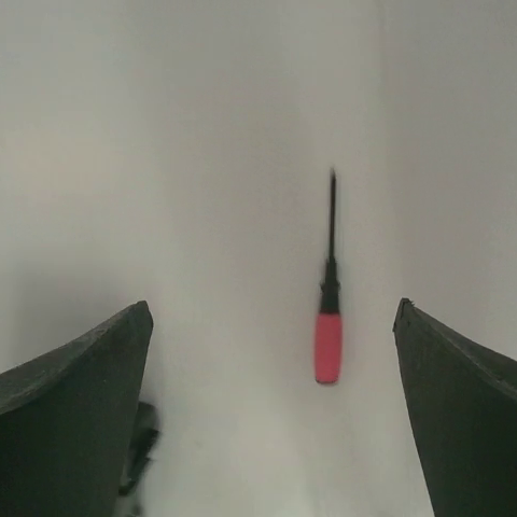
Query: Give the along-axis distance from the fingertip plane to the screwdriver at pixel (329, 325). Tell me briefly.
Result: 10.9 centimetres.
Query: Which way should I jog the tool to line it up with the screwdriver at pixel (329, 325), left or right? Tell me briefly.
Result: right
